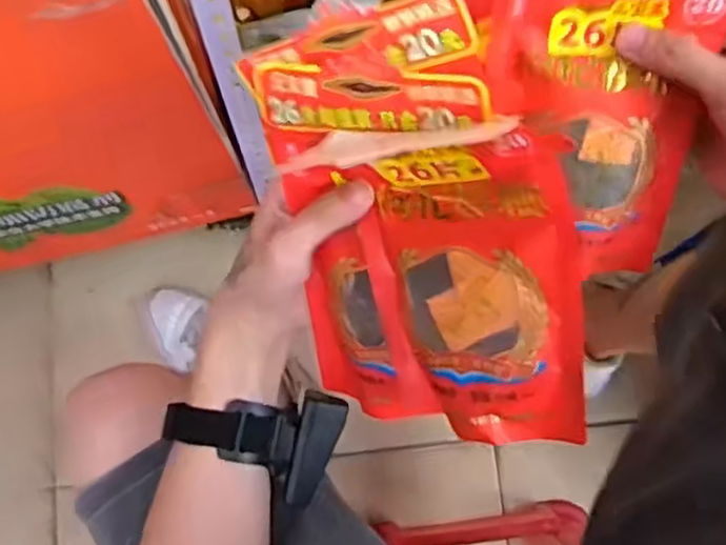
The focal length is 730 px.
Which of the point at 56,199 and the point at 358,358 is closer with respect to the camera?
the point at 358,358

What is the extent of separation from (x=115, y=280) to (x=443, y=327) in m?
0.789

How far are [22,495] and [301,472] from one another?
0.843 metres

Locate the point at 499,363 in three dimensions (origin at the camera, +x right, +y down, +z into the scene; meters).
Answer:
(0.068, 0.045, 0.362)

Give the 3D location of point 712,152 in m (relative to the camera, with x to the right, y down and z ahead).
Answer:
(0.196, -0.067, 0.408)

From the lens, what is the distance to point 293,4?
2.463ft

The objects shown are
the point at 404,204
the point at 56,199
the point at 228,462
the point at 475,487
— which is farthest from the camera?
the point at 475,487

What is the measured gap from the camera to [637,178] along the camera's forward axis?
0.423 m

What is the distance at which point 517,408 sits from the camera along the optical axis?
0.366m

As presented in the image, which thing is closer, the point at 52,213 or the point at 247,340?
the point at 247,340

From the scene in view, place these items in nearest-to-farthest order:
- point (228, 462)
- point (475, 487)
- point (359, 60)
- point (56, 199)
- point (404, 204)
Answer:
point (359, 60) → point (404, 204) → point (228, 462) → point (56, 199) → point (475, 487)

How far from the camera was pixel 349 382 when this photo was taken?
1.480 feet

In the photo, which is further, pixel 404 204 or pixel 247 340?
pixel 247 340

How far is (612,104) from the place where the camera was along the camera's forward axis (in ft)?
1.318

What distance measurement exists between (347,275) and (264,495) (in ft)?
0.462

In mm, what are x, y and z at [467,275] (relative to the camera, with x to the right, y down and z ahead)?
(52, 1, 362)

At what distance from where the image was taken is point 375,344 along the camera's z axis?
426mm

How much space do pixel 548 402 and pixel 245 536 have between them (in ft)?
0.623

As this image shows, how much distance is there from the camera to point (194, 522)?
16.04 inches

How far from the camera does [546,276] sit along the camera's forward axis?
1.128 feet

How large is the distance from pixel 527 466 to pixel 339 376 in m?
0.598

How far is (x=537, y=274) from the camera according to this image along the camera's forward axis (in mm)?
346

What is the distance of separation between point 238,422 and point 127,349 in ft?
2.283
